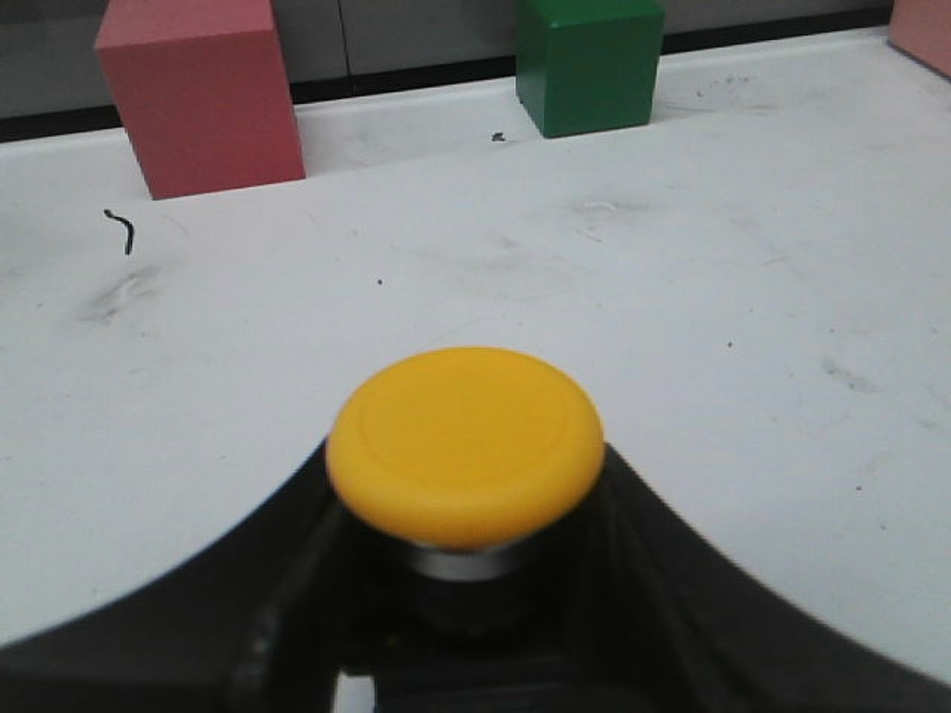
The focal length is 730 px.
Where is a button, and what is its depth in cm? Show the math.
Position in the image: (467, 446)
Endpoints: (327, 449), (604, 449)
Span in the image = 604 - 327 = 277 px
Physical span ≈ 3.8 cm
Depth = focal length × physical span / span in the image = 730 × 3.8 / 277 = 10.0 cm
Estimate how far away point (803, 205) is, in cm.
27.4
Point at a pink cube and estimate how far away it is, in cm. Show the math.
Position in the image: (193, 67)
Endpoints: (117, 104), (285, 76)
Span in the image = √((285 - 117)² + (104 - 76)²) = 170 px
Physical span ≈ 5.9 cm
Depth = focal length × physical span / span in the image = 730 × 5.9 / 170 = 25.3 cm
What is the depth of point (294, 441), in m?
0.194
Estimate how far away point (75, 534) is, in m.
0.175
